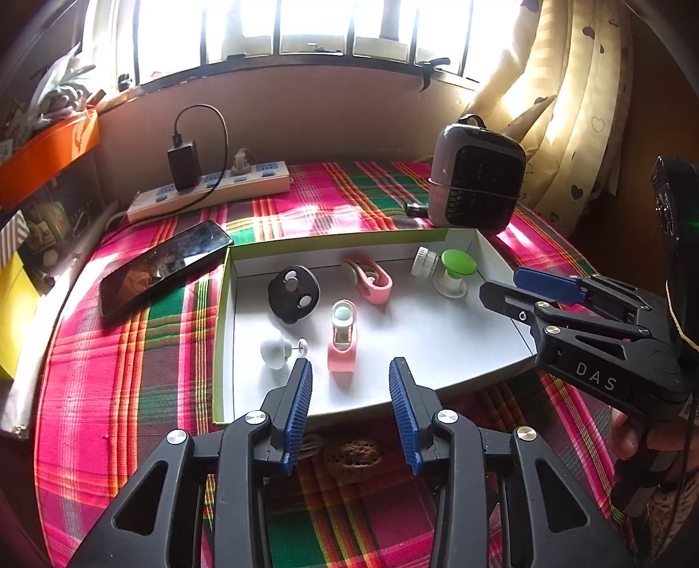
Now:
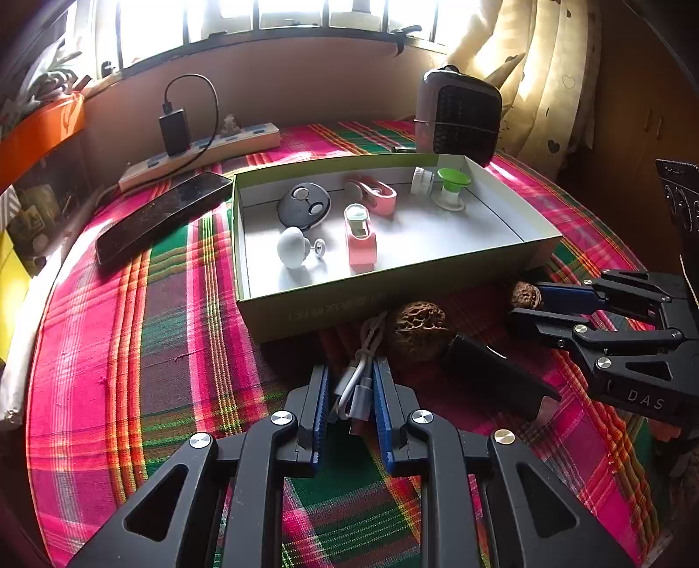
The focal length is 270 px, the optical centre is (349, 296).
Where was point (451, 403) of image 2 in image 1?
[397, 515]
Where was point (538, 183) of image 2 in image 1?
[554, 247]
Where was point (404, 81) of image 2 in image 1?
[428, 118]
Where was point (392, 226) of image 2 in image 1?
[383, 321]
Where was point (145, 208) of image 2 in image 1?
[147, 256]
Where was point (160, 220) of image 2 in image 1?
[158, 279]
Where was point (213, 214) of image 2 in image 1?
[209, 279]
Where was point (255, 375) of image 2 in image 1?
hidden
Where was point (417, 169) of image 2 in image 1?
[421, 250]
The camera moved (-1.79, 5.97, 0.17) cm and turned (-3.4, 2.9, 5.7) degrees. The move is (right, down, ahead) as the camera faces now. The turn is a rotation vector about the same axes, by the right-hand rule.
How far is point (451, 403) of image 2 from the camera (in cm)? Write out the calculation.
Same point in image 1: (397, 515)
Lens distortion: too large to triangulate
Depth by eye ≈ 11.9 cm
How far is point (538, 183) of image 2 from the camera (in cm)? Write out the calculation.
Same point in image 1: (554, 247)
Lens distortion: too large to triangulate
Depth by eye ≈ 33.6 cm
